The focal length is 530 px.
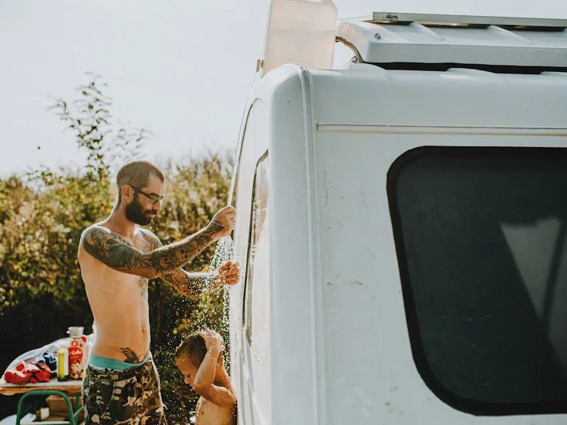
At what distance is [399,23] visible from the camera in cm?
186

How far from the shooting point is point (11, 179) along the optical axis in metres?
8.53

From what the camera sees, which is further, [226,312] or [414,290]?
[226,312]

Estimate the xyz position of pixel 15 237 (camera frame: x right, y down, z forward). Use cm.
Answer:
(-381, 35, 739)

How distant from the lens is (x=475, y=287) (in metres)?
1.27

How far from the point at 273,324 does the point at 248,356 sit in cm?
71

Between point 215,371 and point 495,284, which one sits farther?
point 215,371

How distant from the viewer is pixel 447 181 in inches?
52.6

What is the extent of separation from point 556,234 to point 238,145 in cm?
161

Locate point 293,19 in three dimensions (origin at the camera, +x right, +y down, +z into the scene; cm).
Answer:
(4, -75, 206)

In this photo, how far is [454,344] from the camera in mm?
1239

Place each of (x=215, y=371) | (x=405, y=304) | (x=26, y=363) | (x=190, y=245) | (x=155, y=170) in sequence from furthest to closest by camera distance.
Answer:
(x=26, y=363)
(x=155, y=170)
(x=190, y=245)
(x=215, y=371)
(x=405, y=304)

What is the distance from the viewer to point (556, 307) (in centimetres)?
128

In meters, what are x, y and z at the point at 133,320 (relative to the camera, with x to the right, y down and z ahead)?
(-0.92, 0.66, 3.22)

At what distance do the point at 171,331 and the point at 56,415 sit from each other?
1.83m

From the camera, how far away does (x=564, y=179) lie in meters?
1.36

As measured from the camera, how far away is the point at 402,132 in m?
1.30

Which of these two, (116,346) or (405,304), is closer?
(405,304)

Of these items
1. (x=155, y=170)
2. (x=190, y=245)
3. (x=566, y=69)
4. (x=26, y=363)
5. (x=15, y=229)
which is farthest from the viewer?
(x=15, y=229)

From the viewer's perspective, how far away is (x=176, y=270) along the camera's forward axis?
3.40 meters

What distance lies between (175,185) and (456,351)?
632cm

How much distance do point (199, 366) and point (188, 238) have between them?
0.77 meters

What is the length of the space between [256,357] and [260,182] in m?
0.56
